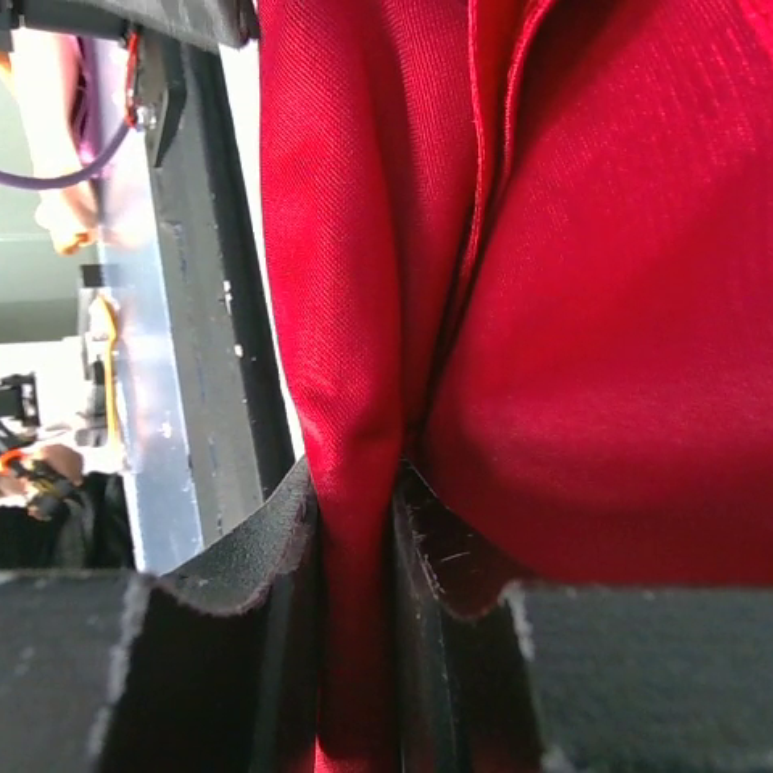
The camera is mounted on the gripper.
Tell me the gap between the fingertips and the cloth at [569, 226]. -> About 7.4 centimeters
